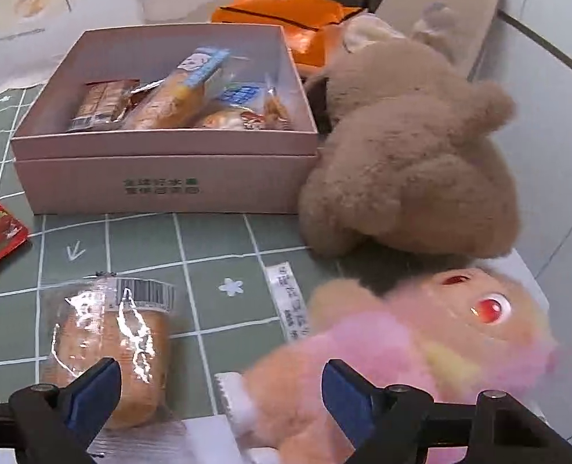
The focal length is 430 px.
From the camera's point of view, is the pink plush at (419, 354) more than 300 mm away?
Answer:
no
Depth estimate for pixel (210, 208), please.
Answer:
Roughly 296 mm from the viewpoint.
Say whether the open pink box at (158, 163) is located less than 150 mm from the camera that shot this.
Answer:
no
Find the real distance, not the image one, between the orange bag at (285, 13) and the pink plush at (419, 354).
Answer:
Looks like 374 mm.
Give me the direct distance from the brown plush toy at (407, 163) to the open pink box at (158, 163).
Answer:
Close to 153 mm.
